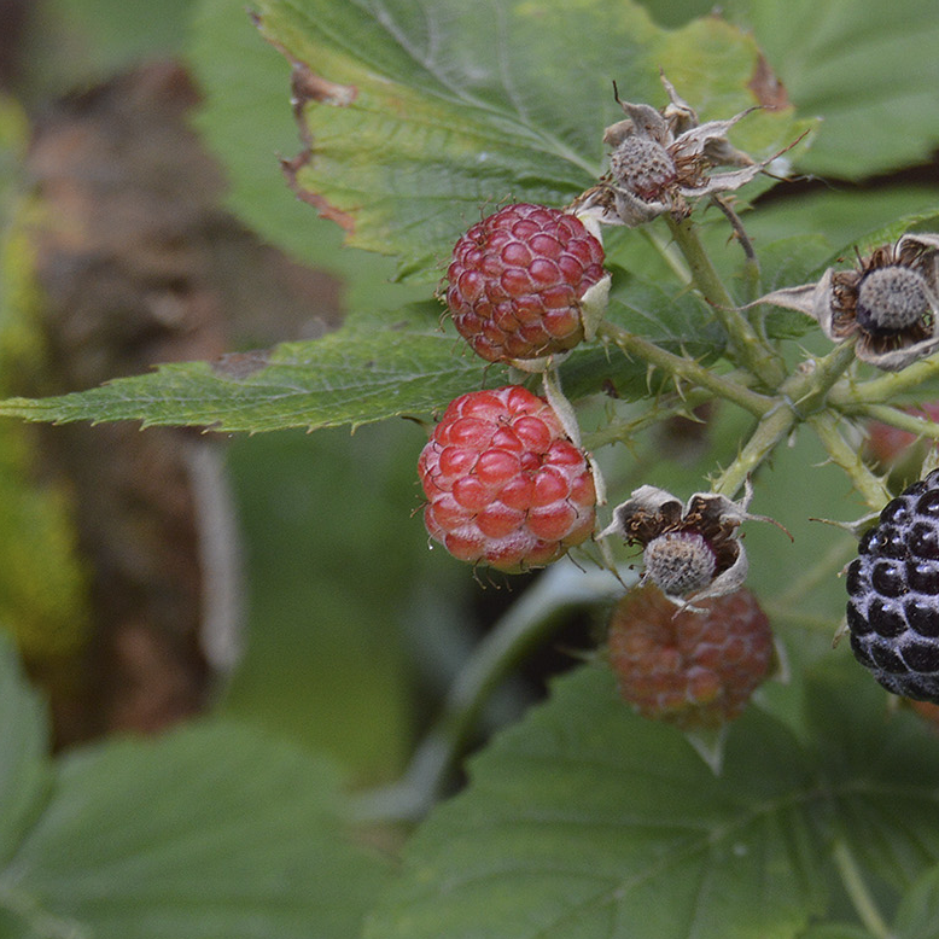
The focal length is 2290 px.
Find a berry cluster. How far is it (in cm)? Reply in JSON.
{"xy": [927, 546], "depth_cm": 12.6}
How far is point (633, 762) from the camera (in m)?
0.15
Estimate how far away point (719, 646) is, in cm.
14.2
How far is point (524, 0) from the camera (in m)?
0.15
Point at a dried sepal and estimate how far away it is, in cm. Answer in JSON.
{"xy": [882, 301], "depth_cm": 12.8}
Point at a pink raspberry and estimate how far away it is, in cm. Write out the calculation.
Location: (506, 482)
Edge pixels: (453, 401), (555, 558)
Size in pixels = √((555 − 453)² + (558 − 401)²) = 187 px
Actual size ≈ 1.0 cm
Distance from the camera = focal length × actual size ÷ size in pixels = 2290 × 1.0 ÷ 187 = 12.2 cm
